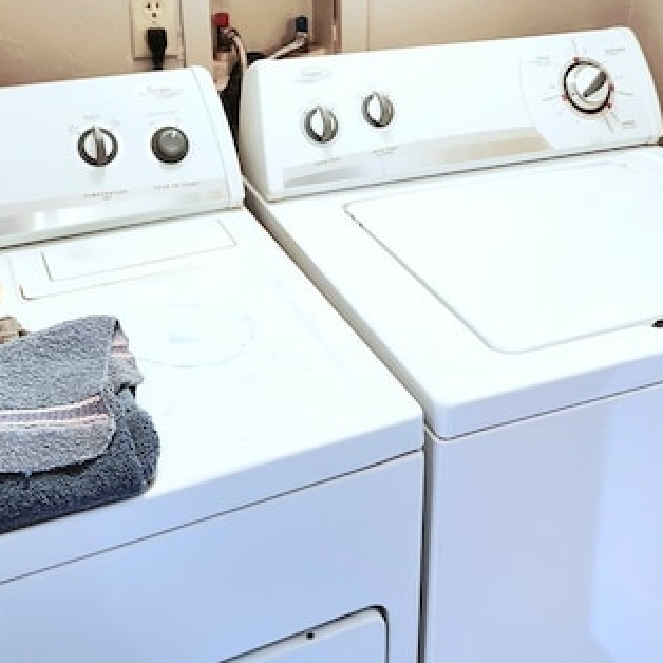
I want to know how far the washer lid at (579, 254) is from the washer control panel at (442, 108).
A: 0.35 m B: 0.57 m C: 0.94 m D: 1.55 m
A

Looking at this photo, what's the depth of the spot at (524, 381)?
A: 0.30 m B: 0.59 m C: 1.15 m
C

How far away does the washer lid at (579, 254) sit from the point where this was shot?
A: 1.39 m B: 0.32 m C: 0.15 m D: 0.67 m
A

What depth would a depth sensor at the camera report for the spot at (596, 465)?
A: 2.56 m B: 5.40 m C: 1.21 m D: 0.57 m
C

